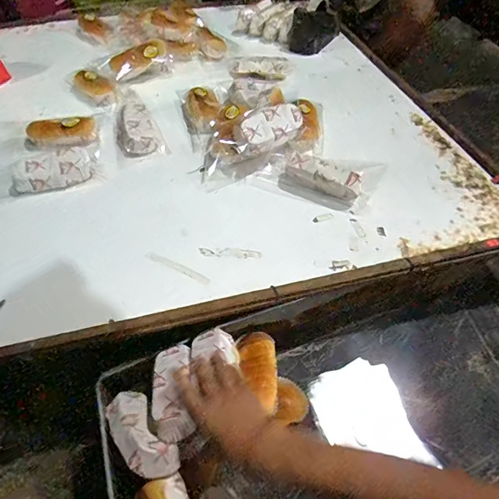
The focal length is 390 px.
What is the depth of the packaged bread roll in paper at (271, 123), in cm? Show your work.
Endpoints: (242, 131), (302, 118)
Actual size ≈ 11.6 cm
Size in pixels = √((302 − 242)² + (131 − 118)²) = 61 px
Depth = focal length × actual size ÷ size in pixels = 390 × 11.6 ÷ 61 = 74.2 cm
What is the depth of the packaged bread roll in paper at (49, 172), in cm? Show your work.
Endpoints: (11, 177), (97, 163)
Actual size ≈ 16.3 cm
Size in pixels = √((97 − 11)² + (177 − 163)²) = 87 px
Depth = focal length × actual size ÷ size in pixels = 390 × 16.3 ÷ 87 = 73.1 cm
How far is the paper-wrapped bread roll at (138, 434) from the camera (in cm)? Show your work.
Endpoints: (116, 395), (166, 477)
Actual size ≈ 12.5 cm
Size in pixels = √((166 − 116)² + (477 − 395)²) = 96 px
Depth = focal length × actual size ÷ size in pixels = 390 × 12.5 ÷ 96 = 50.8 cm
